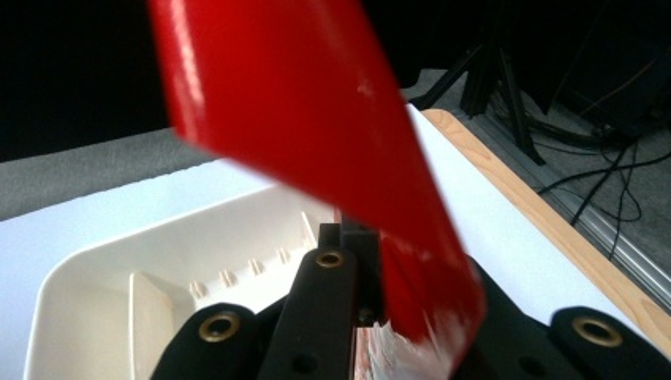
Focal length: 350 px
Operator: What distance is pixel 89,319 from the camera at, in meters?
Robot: 0.224 meters
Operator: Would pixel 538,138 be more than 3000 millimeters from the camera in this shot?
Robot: No
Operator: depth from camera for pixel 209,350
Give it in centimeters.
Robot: 5.3 centimeters
